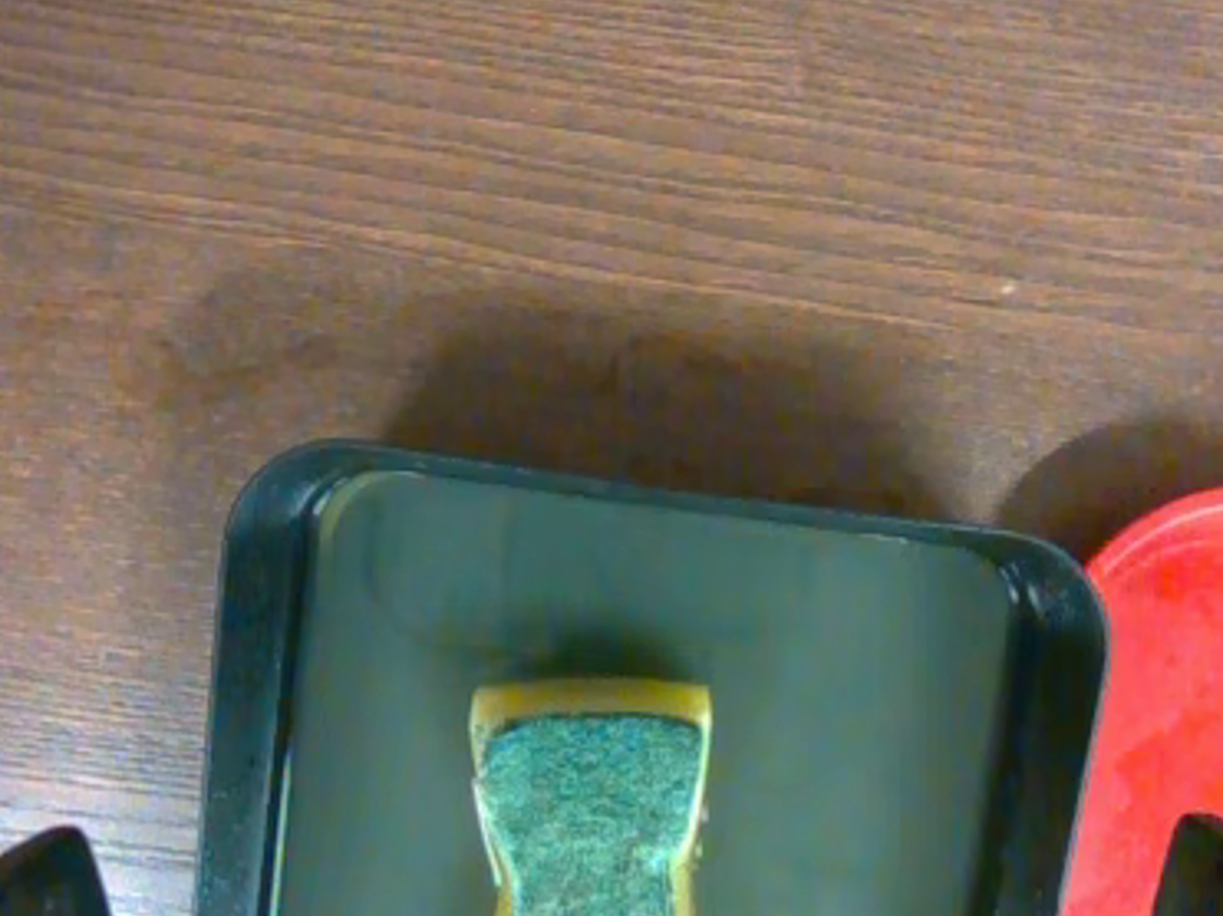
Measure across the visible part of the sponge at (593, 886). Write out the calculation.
Physical span ~ 4.6 cm
Edge pixels: (496, 886), (693, 886)
Apparent span = 693 - 496 = 197 px
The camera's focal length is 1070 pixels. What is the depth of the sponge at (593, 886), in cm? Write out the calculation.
Depth = focal length * physical span / apparent span = 1070 * 4.6 / 197 = 25.0 cm
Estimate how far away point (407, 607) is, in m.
0.27
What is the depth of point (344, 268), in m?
0.26
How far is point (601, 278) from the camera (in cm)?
26.3
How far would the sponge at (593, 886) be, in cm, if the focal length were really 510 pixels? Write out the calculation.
Depth = focal length * physical span / apparent span = 510 * 4.6 / 197 = 11.9 cm
